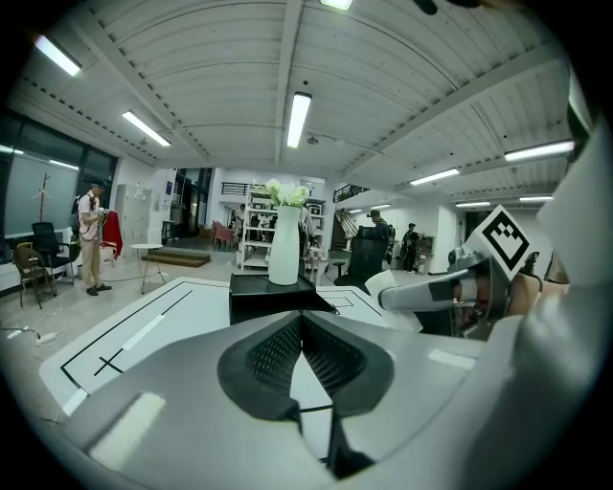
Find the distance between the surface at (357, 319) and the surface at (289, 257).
It comes to 0.27m.
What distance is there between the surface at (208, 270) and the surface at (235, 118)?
Around 3.11m.
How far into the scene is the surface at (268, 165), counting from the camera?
Roughly 3.64m.
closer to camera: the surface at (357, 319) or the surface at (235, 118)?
Should be the surface at (357, 319).
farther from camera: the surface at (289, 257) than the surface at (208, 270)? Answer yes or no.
no
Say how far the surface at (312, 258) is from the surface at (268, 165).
Estimated: 3.03m.
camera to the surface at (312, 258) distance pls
About 2.15m from the camera.
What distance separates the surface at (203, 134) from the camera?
Looks like 2.23m.
